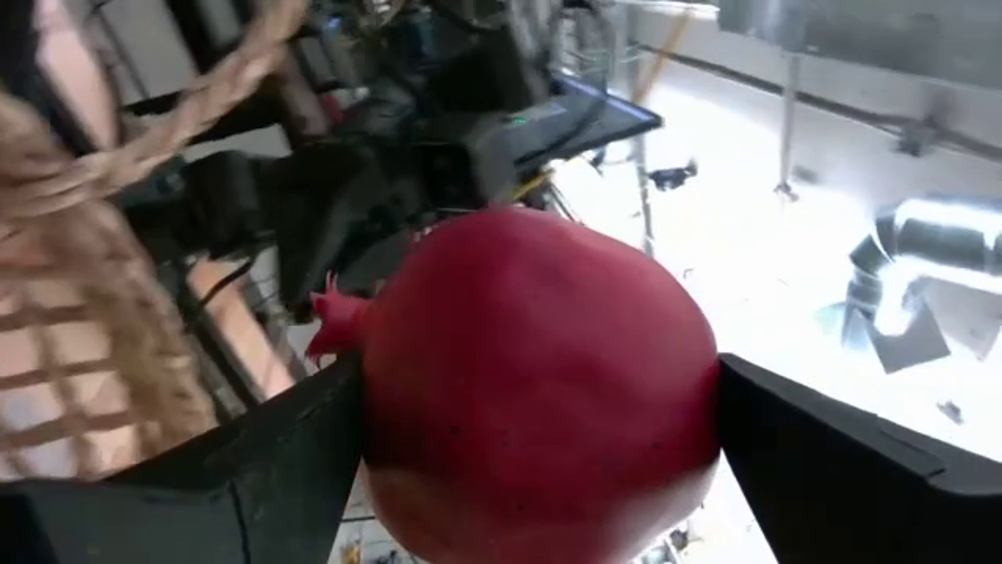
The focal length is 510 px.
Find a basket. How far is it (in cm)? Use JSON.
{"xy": [105, 401], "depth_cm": 20.5}
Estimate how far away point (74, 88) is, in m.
0.444
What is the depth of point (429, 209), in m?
0.288
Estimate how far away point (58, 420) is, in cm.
20.3
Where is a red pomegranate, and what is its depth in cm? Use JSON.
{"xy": [529, 336], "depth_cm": 8.6}
